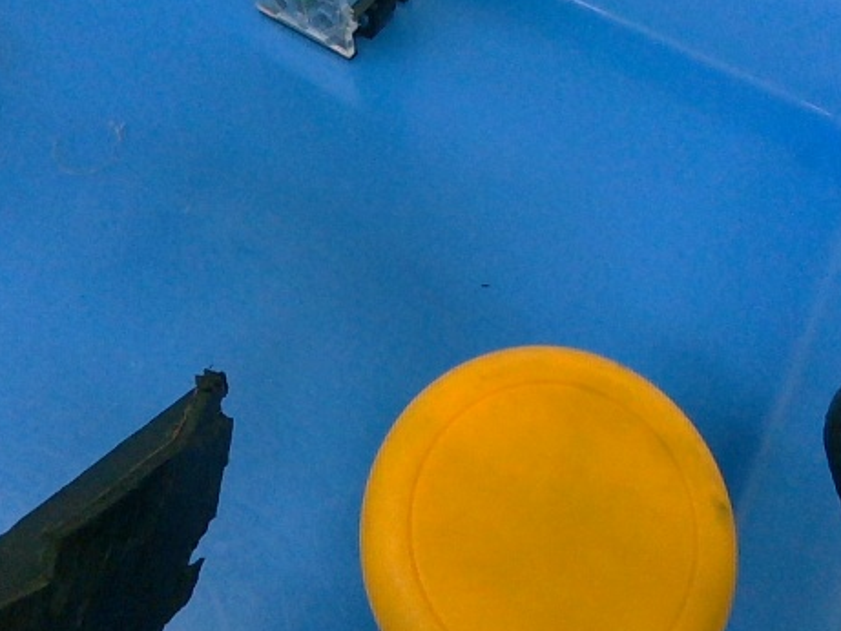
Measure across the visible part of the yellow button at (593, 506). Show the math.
Physical size ≈ 3.9 cm
Edges: (362, 506), (732, 506)
Size in pixels = 732 − 362 = 370 px
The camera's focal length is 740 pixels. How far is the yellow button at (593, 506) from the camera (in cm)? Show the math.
Depth = focal length × physical size ÷ size in pixels = 740 × 3.9 ÷ 370 = 7.8 cm
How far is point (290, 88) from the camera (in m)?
0.19
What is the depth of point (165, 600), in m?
0.09
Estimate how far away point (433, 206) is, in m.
0.17
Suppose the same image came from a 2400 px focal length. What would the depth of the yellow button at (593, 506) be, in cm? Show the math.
Depth = focal length × physical size ÷ size in pixels = 2400 × 3.9 ÷ 370 = 25.3 cm
